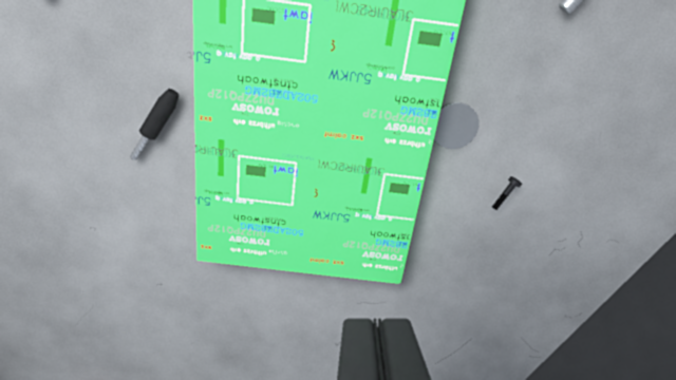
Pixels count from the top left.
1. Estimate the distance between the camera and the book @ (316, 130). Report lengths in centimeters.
Approx. 22.1 centimetres.
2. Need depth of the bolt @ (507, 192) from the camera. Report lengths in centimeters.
Approx. 24.8 centimetres.
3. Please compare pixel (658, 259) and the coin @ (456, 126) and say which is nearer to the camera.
The coin @ (456, 126).
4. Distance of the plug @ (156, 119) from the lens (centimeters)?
Approx. 23.0 centimetres.
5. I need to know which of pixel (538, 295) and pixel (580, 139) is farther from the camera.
Pixel (538, 295).
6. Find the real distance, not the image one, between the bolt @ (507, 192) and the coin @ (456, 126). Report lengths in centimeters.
Approx. 4.9 centimetres.
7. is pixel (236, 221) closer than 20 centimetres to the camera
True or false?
False.
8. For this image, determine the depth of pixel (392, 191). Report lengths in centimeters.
Approx. 23.5 centimetres.
